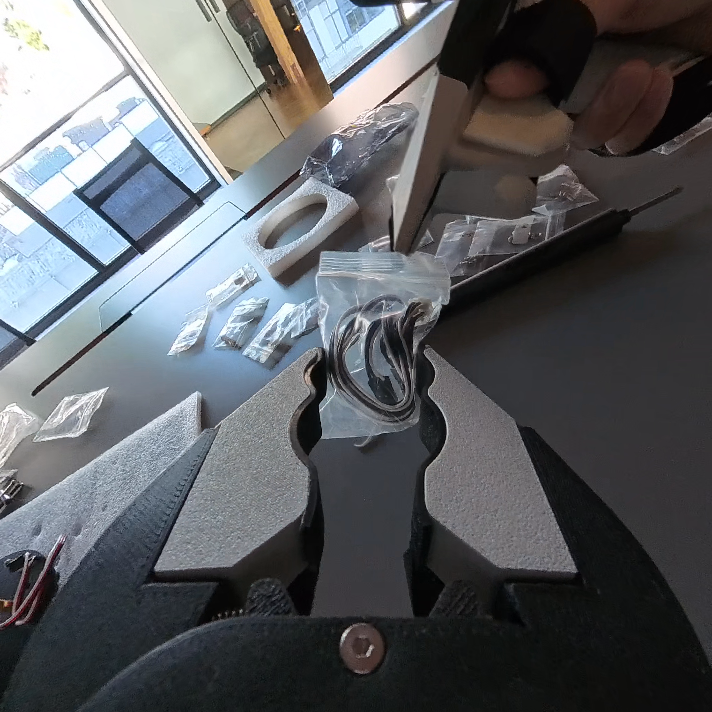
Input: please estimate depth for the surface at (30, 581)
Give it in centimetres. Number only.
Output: 27.2
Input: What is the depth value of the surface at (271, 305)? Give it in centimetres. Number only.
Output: 37.8
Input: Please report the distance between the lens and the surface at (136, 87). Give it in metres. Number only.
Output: 2.907
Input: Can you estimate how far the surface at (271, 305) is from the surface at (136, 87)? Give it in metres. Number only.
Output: 3.427
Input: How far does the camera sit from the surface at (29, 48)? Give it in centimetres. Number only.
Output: 258.5
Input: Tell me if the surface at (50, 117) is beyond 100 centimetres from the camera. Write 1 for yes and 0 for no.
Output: 1
